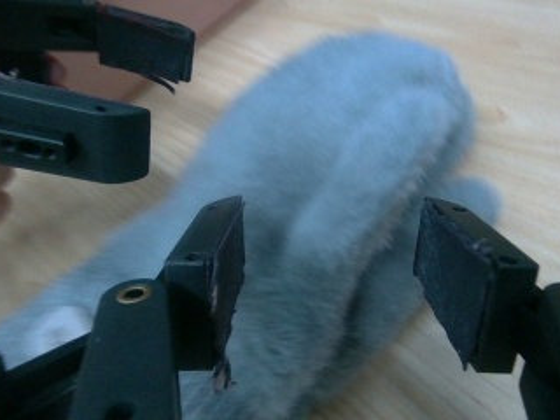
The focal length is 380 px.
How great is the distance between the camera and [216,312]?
0.072 metres

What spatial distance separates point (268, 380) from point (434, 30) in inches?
9.94

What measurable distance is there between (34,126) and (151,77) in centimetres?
8.6

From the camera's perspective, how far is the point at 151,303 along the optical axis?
63 mm

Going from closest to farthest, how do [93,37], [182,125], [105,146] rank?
[105,146] < [93,37] < [182,125]

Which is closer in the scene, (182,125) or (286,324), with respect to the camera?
(286,324)

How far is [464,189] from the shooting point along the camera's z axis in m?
0.170

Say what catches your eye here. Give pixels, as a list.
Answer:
- mitten (343, 175)

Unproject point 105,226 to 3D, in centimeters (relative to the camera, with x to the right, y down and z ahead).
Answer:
(-10.2, 1.0, 22.5)

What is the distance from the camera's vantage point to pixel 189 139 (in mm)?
253

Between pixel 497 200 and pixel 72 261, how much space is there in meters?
0.223

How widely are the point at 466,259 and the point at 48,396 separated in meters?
0.077

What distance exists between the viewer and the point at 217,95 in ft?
0.899

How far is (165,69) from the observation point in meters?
0.173

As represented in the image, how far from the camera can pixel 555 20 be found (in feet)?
0.770

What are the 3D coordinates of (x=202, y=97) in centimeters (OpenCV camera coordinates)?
(-5.6, -8.2, 27.7)

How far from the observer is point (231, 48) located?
0.307 meters

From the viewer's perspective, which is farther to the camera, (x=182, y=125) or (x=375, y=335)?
(x=182, y=125)
